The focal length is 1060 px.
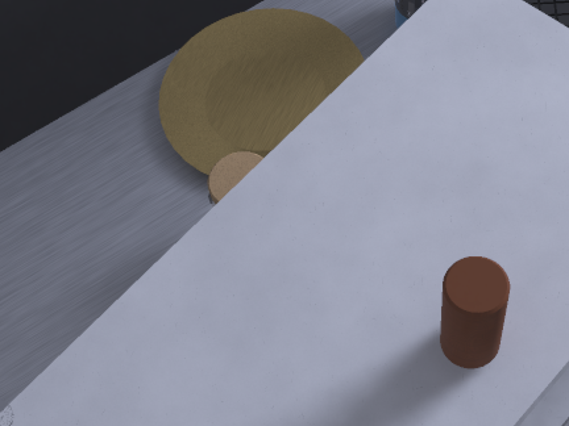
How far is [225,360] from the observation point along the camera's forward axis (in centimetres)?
54.9

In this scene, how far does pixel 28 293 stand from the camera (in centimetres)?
121.6

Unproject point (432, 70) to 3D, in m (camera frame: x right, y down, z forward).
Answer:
(0.087, -0.083, 0.621)

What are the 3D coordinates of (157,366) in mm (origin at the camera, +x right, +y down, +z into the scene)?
(-66, 80, 552)

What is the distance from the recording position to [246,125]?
50.67 inches

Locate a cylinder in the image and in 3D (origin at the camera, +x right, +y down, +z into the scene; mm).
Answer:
(473,310), at (84, 44, 472)

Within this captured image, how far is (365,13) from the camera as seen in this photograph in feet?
4.44

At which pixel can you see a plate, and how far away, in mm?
[250, 82], 1317 mm

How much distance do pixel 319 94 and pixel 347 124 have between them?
27.32 inches

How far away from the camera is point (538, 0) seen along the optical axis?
1.31 meters

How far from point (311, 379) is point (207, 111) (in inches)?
31.50

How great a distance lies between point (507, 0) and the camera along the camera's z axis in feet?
2.10

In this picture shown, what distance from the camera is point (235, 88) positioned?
131.5 cm

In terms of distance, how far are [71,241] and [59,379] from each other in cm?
70.2

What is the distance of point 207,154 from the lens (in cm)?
126.3
